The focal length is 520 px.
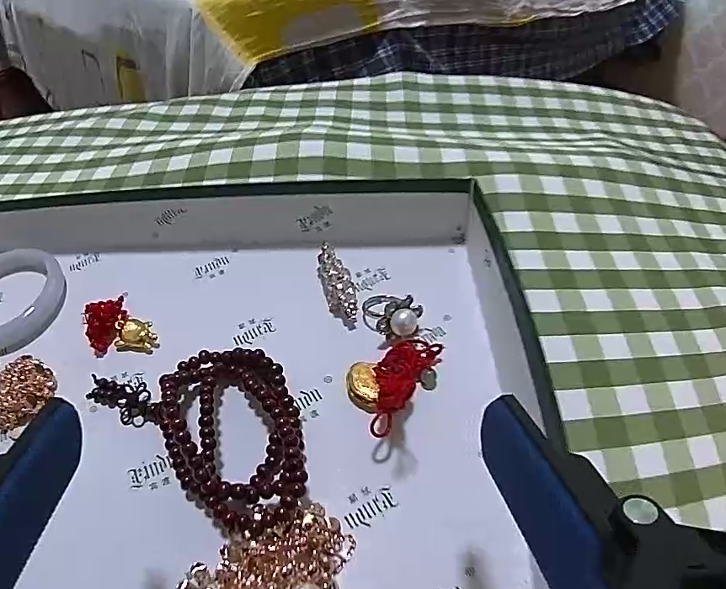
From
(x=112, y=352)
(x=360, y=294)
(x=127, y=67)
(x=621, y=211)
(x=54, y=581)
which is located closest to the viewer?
(x=54, y=581)

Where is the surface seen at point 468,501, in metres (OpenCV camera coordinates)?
(0.038, 0.071, 0.167)

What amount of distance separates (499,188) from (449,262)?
0.071m

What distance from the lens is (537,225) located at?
10.84 inches

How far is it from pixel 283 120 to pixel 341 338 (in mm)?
241

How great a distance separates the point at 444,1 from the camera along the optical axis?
62.4 centimetres

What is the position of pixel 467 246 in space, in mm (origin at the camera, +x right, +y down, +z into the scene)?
(52, -23, 254)

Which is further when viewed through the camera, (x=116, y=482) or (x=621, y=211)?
(x=621, y=211)

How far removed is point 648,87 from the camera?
1414 mm

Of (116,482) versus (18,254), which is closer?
(116,482)

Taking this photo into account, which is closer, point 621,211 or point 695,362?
point 695,362

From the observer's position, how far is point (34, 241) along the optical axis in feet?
0.816

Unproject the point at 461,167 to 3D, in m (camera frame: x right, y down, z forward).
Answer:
(0.061, -0.076, 0.304)

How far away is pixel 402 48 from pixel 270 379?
21.10 inches

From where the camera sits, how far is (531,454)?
93mm

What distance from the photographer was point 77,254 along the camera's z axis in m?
0.253

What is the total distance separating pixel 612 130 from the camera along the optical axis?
410 mm

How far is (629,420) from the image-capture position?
0.624 feet

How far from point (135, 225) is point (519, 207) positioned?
8.27 inches

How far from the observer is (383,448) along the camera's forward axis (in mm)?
182

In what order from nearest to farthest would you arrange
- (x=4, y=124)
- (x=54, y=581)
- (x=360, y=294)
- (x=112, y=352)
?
(x=54, y=581), (x=112, y=352), (x=360, y=294), (x=4, y=124)

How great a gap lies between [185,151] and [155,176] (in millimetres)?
28

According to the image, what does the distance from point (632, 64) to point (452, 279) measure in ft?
5.299
